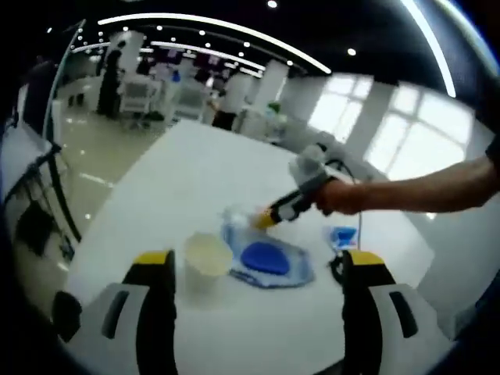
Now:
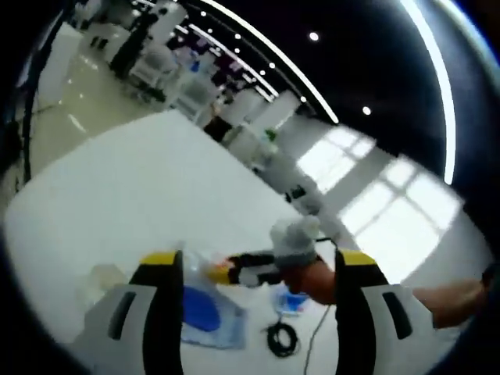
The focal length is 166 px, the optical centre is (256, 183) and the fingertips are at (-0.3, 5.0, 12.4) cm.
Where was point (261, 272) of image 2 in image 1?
[293, 202]
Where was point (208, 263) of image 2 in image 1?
[254, 216]
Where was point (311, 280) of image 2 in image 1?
[332, 196]
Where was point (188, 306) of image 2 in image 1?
[256, 257]
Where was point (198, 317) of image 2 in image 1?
[270, 263]
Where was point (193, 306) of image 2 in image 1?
[261, 255]
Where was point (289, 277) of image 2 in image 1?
[316, 200]
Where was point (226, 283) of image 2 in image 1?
[272, 224]
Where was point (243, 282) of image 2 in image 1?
[284, 217]
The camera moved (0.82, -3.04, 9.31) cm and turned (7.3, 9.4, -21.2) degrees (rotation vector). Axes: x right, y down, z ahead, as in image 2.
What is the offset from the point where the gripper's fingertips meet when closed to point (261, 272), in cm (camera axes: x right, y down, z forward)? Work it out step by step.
Match in image 1: (293, 202)
Lens distortion: too large to triangulate
Estimated depth ≈ 23.2 cm
Right of the camera ≈ 0.8 cm
Down from the camera ≈ 13.8 cm
Offset = (right, down, depth) − fingertips = (0.8, 13.8, 23.2) − (-0.3, 5.0, 12.4) = (1.1, 8.8, 10.8) cm
Would closing now pinch that exact spot? no
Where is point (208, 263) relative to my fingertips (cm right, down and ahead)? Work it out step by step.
Match in image 1: (254, 216)
Lens distortion: too large to triangulate
Estimated depth ≈ 27.6 cm
Right of the camera ≈ -8.9 cm
Down from the camera ≈ 15.1 cm
Offset = (right, down, depth) − fingertips = (-8.9, 15.1, 27.6) − (-0.3, 5.0, 12.4) = (-8.6, 10.1, 15.2) cm
Would closing now pinch that exact spot? no
